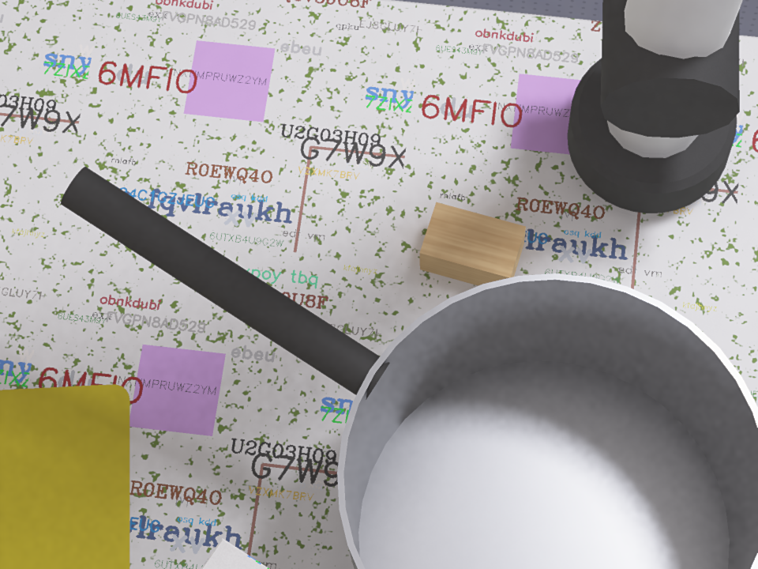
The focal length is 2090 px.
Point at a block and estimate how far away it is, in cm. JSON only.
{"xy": [470, 246], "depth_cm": 109.5}
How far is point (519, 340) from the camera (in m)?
1.062
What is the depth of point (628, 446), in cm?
107.4
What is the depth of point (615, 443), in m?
1.075
